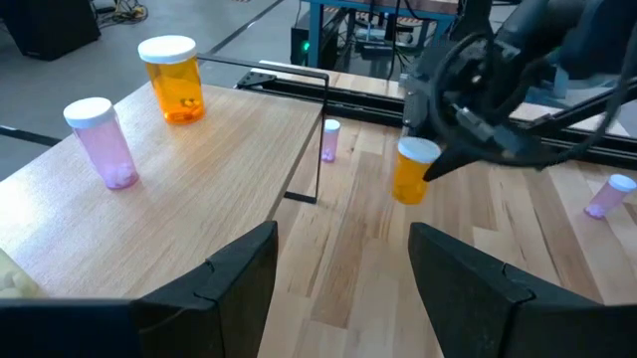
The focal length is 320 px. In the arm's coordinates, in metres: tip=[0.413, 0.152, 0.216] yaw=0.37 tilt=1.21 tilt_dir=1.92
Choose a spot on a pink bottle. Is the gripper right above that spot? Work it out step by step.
Pink bottle: at (90, 113)
Going straight down, the gripper lands at: (335, 342)
Error right in the image ≈ -0.151 m
Error up in the image ≈ 0.105 m
Image right, in the arm's axes = (cos(yaw), sin(yaw)) = (cos(0.37), sin(0.37)) = (0.932, 0.362)
Image up, in the arm's axes = (-sin(yaw), cos(yaw)) = (-0.362, 0.932)
Move = error right · image right + error up · image up = -0.151 · (0.932, 0.362) + 0.105 · (-0.362, 0.932) = (-0.179, 0.043) m
Target = tip + move = (0.413, 0.152) + (-0.179, 0.043) = (0.234, 0.195) m
Distance to move = √((-0.179)² + 0.043²) = 0.184 m
Lined up (within 0.02 m)? 0.184 ≥ 0.02, so no
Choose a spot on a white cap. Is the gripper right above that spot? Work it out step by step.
White cap: at (164, 50)
Going straight down, the gripper lands at: (335, 342)
Error right in the image ≈ -0.136 m
Error up in the image ≈ 0.194 m
Image right, in the arm's axes = (cos(yaw), sin(yaw)) = (cos(0.37), sin(0.37)) = (0.932, 0.362)
Image up, in the arm's axes = (-sin(yaw), cos(yaw)) = (-0.362, 0.932)
Move = error right · image right + error up · image up = -0.136 · (0.932, 0.362) + 0.194 · (-0.362, 0.932) = (-0.197, 0.132) m
Target = tip + move = (0.413, 0.152) + (-0.197, 0.132) = (0.216, 0.284) m
Distance to move = √((-0.197)² + 0.132²) = 0.237 m
Lined up (within 0.02 m)? 0.237 ≥ 0.02, so no
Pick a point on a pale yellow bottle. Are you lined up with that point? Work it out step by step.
Pale yellow bottle: at (18, 286)
Going straight down, the gripper lands at: (335, 342)
Error right in the image ≈ -0.171 m
Error up in the image ≈ 0.023 m
Image right, in the arm's axes = (cos(yaw), sin(yaw)) = (cos(0.37), sin(0.37)) = (0.932, 0.362)
Image up, in the arm's axes = (-sin(yaw), cos(yaw)) = (-0.362, 0.932)
Move = error right · image right + error up · image up = -0.171 · (0.932, 0.362) + 0.023 · (-0.362, 0.932) = (-0.168, -0.040) m
Target = tip + move = (0.413, 0.152) + (-0.168, -0.040) = (0.245, 0.112) m
Distance to move = √((-0.168)² + (-0.040)²) = 0.173 m
Lined up (within 0.02 m)? 0.173 ≥ 0.02, so no
